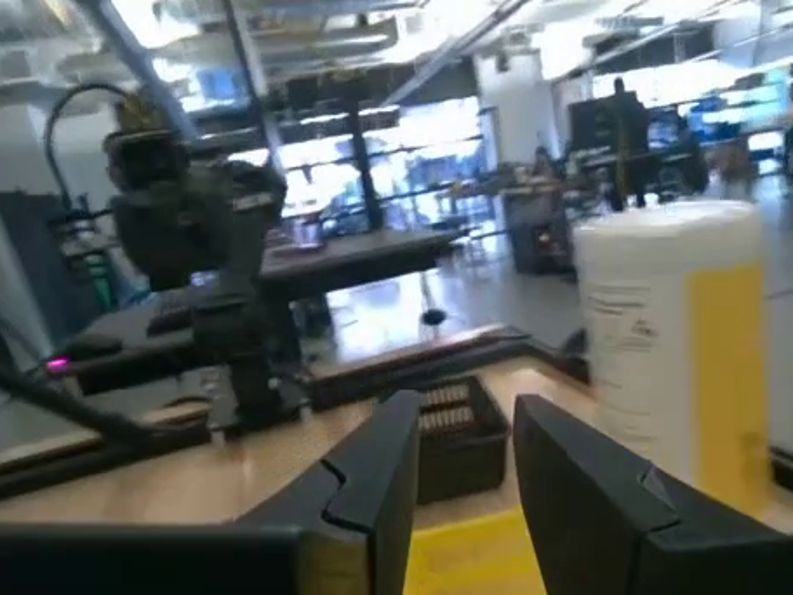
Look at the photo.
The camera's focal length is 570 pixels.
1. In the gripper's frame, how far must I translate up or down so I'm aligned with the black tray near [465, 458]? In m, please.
Move the gripper 0.213 m down.
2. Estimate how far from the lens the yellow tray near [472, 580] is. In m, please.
Roughly 0.347 m from the viewpoint.
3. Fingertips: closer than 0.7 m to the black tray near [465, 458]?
Yes.
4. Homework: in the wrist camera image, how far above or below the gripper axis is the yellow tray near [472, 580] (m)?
0.218 m down in the wrist view.
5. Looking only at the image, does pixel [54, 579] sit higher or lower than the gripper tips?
Pixel [54, 579] is lower in the image.
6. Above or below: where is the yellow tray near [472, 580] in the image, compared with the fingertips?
In the image, the yellow tray near [472, 580] is below the fingertips.
